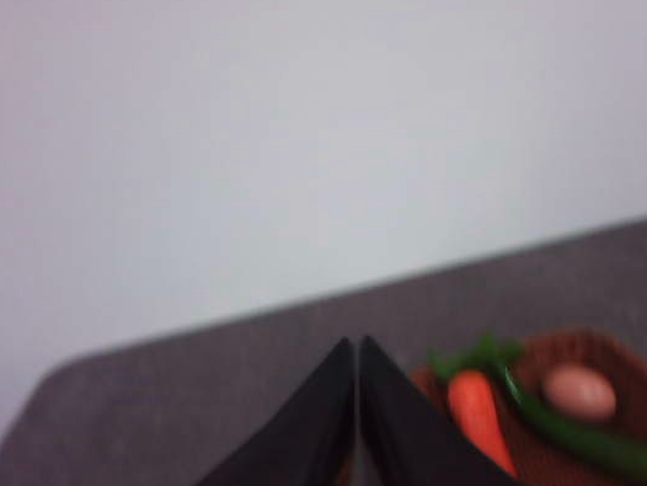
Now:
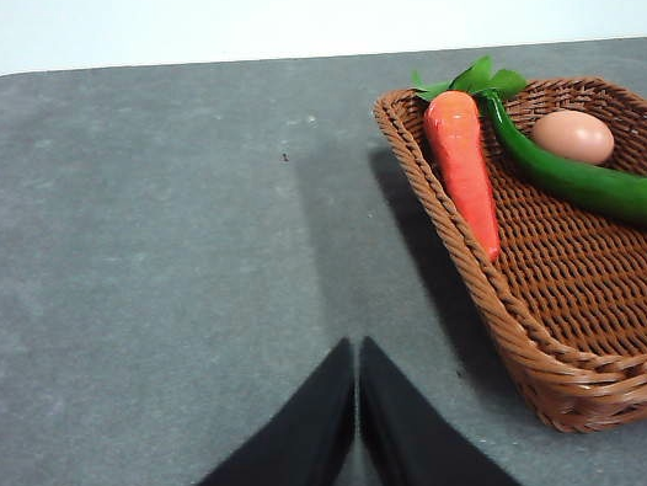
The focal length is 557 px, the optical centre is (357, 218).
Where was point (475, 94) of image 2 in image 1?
[485, 365]
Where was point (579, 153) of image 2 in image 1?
[587, 414]
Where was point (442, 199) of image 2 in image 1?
out of view
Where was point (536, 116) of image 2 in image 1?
[542, 368]
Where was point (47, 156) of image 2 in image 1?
[123, 463]
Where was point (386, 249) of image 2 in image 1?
out of view
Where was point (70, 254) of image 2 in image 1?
out of view
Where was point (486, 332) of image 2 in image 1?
out of view
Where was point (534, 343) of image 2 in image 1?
out of view
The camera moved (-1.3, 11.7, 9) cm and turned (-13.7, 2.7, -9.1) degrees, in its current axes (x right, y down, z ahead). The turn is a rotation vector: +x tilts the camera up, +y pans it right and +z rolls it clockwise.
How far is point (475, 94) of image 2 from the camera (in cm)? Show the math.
Match in image 1: (485, 365)
Lens distortion: small
Corrected for the turn = (485, 365) rotated by (13.7, -2.7, 9.1) degrees = (440, 244)
Parallax in y = 244 - 94 = 150 px
Pixels from centre = 244 - 218 = 26 px
Depth = (focal length × move down - pixels from centre × move ahead) / parallax = (557 × 11.7 - 26 × 9) / 150 = (6516.9 - 234) / 150 = 6282.9 / 150 = 41.9 cm
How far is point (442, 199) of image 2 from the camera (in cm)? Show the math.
Match in image 1: out of view, so can't triangulate
Depth ≈ 29.0 cm
